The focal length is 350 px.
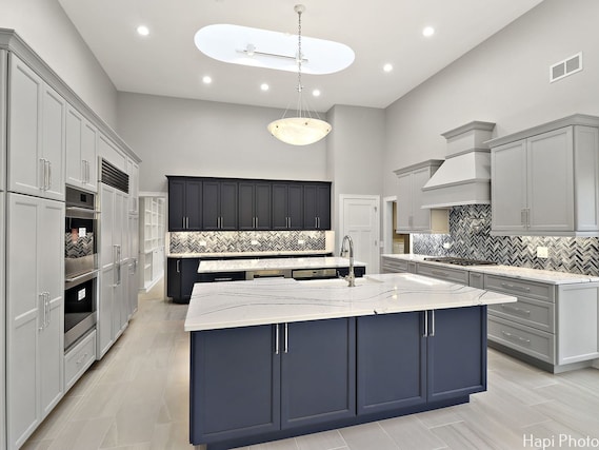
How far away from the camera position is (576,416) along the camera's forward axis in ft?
8.29

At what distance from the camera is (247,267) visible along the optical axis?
4.57 m

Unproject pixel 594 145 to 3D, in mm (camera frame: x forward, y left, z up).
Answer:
(3367, -2938, 787)

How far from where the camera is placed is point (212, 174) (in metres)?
7.29

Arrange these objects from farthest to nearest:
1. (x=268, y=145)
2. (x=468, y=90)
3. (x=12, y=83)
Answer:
1. (x=268, y=145)
2. (x=468, y=90)
3. (x=12, y=83)

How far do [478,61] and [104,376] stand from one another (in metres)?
6.09

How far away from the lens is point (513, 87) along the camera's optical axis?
440 cm

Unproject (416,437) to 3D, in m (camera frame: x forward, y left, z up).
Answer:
(2.31, -0.79, -1.43)

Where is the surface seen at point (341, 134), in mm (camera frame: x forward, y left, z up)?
(7361, -901, 1926)

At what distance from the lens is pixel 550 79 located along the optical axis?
3.90 m

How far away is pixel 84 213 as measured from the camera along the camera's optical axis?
3293 millimetres

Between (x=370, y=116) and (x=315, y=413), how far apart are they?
6.52 meters

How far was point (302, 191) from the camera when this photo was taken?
24.2 feet

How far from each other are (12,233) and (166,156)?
17.2 ft

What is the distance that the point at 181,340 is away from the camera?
4442mm

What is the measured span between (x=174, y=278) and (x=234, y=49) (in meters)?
4.11

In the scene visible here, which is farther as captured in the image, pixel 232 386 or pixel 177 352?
pixel 177 352

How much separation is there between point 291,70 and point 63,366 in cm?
505

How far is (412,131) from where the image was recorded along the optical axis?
6.60m

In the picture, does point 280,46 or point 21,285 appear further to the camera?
point 280,46

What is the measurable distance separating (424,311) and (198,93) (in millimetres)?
6126

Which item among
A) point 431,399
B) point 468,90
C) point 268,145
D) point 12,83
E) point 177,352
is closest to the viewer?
point 12,83

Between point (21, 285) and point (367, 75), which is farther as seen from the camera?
point (367, 75)
